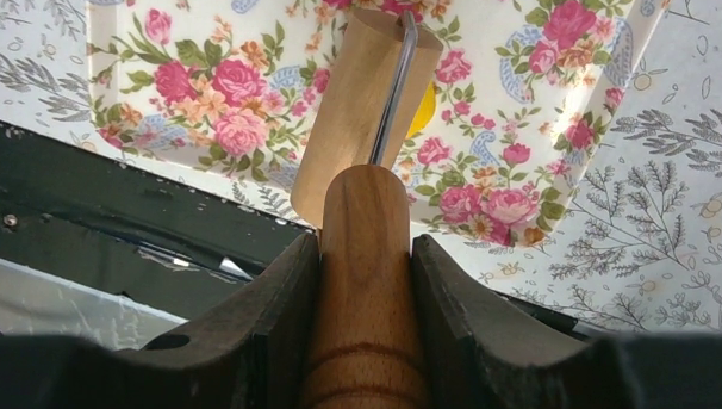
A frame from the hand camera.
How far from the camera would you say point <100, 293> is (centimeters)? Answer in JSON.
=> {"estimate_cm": 41.1}
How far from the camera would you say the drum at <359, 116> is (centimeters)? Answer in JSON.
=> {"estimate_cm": 20.4}
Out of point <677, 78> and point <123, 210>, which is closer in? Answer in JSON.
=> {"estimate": "point <677, 78>"}
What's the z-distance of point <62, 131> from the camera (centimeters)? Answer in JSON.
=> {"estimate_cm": 34.2}
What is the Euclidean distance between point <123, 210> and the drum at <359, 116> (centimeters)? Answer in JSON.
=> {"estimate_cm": 23.9}
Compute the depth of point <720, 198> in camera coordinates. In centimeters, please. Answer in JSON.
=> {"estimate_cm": 31.3}
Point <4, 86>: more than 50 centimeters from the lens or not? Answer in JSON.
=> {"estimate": false}
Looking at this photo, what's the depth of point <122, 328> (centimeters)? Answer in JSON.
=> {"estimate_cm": 42.9}
